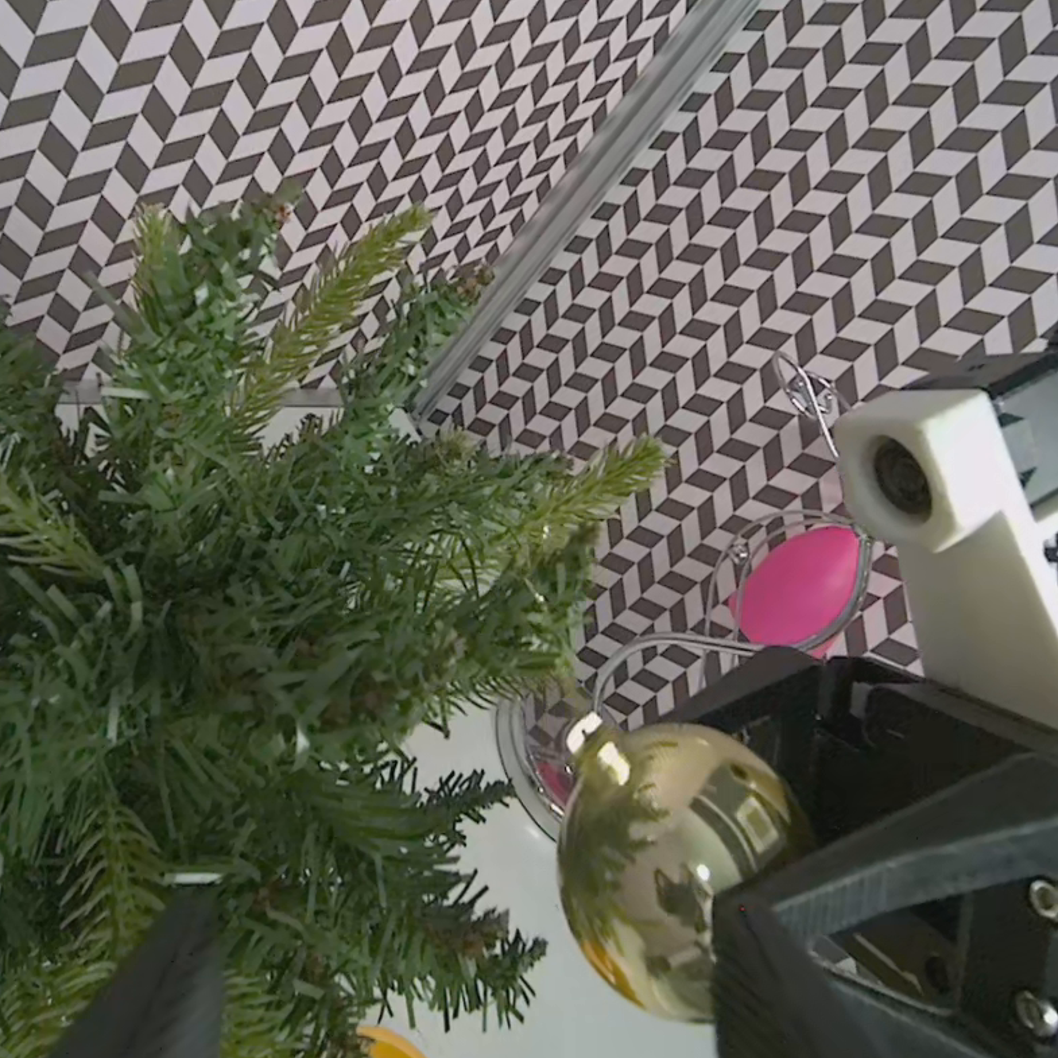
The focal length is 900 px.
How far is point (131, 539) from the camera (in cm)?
18.0
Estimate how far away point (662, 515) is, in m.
0.806
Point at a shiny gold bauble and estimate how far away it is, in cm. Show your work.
Location: (686, 816)
Opposite edges: (590, 961), (725, 734)
Apparent size = √((725 - 590)² + (961 - 734)²) = 264 px
Physical size ≈ 5.4 cm
Distance = focal length · physical size / apparent size = 900 · 5.4 / 264 = 18.4 cm
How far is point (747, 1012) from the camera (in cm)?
7.6
